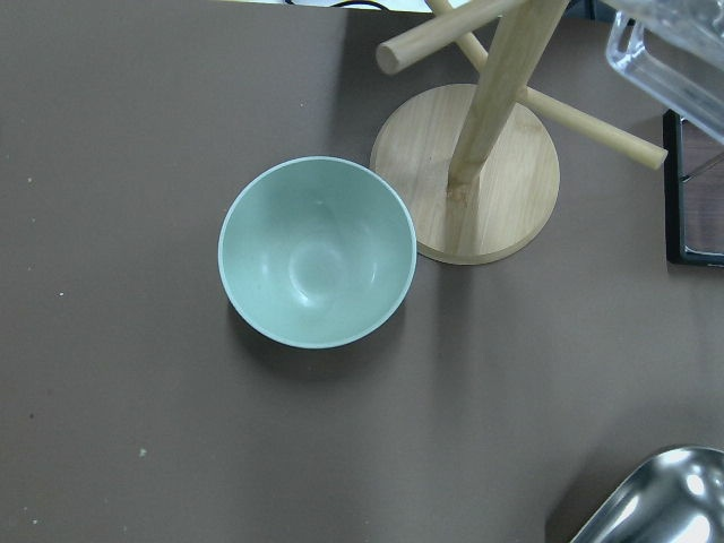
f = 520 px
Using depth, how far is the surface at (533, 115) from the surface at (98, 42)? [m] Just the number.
0.376
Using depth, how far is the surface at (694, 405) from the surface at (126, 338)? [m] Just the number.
0.426
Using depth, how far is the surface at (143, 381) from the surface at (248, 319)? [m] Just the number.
0.115
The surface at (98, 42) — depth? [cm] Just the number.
45.4
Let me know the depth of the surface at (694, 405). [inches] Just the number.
15.0
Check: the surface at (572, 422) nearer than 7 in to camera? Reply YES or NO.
NO.
